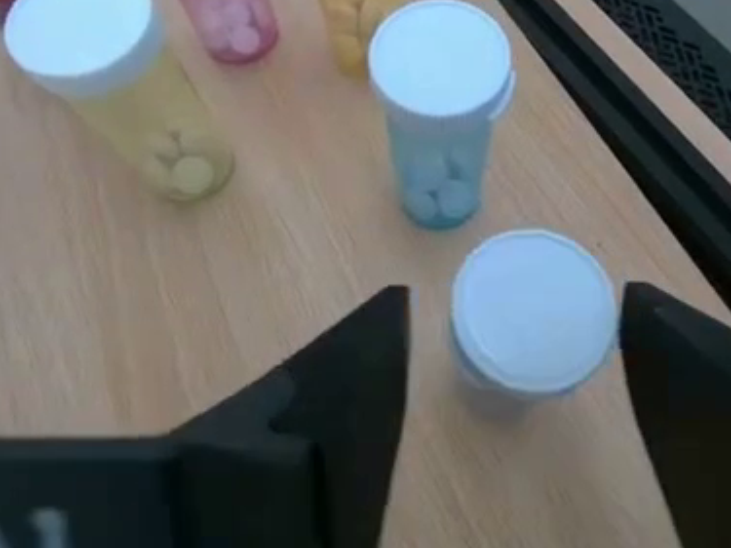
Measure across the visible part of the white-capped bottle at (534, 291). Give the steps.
Actual size: about 2.6 cm
Endpoints: (534, 229), (534, 394)
Apparent size = 394 - 229 = 165 px
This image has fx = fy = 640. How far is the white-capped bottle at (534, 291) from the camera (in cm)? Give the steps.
Depth = focal length * actual size / apparent size = 640 * 2.6 / 165 = 10.1 cm
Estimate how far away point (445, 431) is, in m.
0.15
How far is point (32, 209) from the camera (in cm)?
16.9
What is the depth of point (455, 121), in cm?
11.8
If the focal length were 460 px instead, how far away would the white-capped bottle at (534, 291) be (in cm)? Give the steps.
Depth = focal length * actual size / apparent size = 460 * 2.6 / 165 = 7.2 cm
